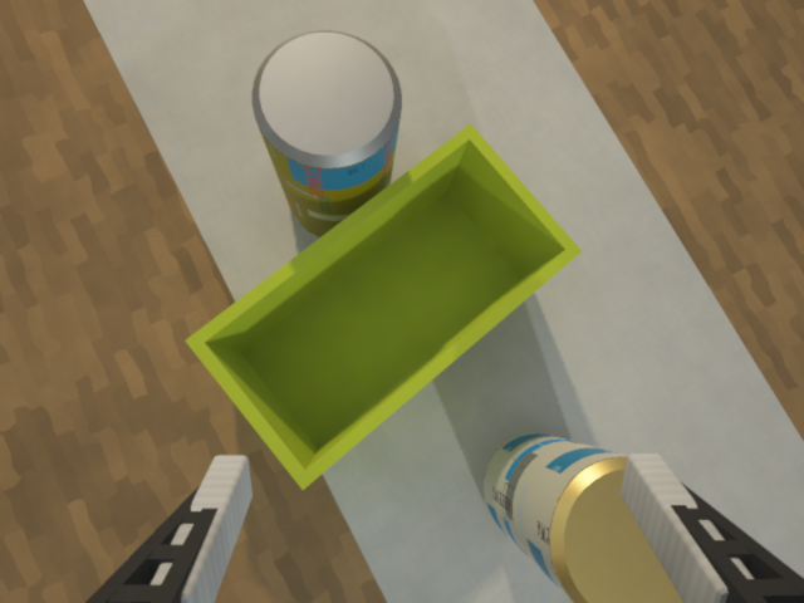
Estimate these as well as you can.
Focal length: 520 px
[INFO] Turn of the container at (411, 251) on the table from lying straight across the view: 40°
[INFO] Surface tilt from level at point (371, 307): 0°
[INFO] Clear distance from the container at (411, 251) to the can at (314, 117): 0.5 cm
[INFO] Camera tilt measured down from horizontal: 80°
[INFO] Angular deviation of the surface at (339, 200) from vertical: 0°
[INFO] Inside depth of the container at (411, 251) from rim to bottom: 7.6 cm
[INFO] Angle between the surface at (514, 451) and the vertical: 0°
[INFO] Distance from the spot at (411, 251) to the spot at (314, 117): 13.0 cm
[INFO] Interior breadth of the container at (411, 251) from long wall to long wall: 7.6 cm
